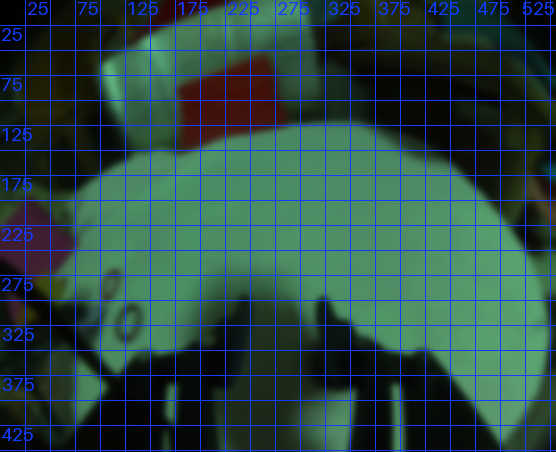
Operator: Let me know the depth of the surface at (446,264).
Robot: 0.185 metres
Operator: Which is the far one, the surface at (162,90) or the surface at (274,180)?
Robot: the surface at (162,90)
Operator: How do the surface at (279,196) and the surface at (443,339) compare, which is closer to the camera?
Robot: the surface at (443,339)
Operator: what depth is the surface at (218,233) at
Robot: 0.283 metres
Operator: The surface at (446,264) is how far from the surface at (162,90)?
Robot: 1.101 metres
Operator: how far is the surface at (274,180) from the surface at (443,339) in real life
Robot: 0.327 metres
